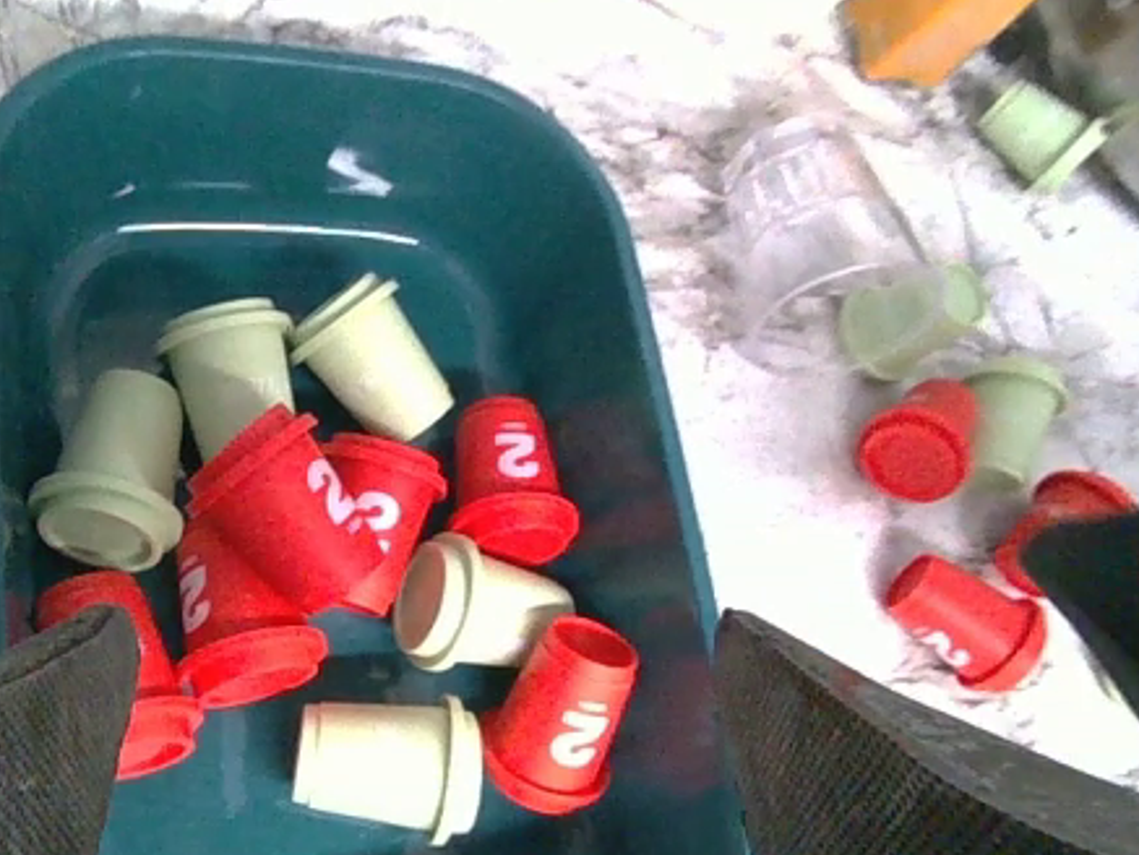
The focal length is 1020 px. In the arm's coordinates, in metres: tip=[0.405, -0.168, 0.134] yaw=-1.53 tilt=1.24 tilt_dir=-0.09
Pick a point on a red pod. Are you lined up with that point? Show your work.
Red pod: at (551, 736)
Where the gripper would land, going straight down: (237, 729)
Offset right in the image ≈ 0.071 m
Offset up in the image ≈ -0.003 m
Image right, in the arm's axes = (cos(yaw), sin(yaw)) = (cos(-1.53), sin(-1.53)) = (0.041, -0.999)
Image up, in the arm's axes = (-sin(yaw), cos(yaw)) = (0.999, 0.041)
Move = offset right × image right + offset up × image up = 0.071 × (0.041, -0.999) + (-0.003) × (0.999, 0.041) = (0.000, -0.071) m
Goal = tip + move = (0.405, -0.168) + (0.000, -0.071) = (0.405, -0.239) m
Distance to move = √(0.000² + (-0.071)²) = 0.071 m
Lined up (within 0.02 m)? 0.071 ≥ 0.02, so no
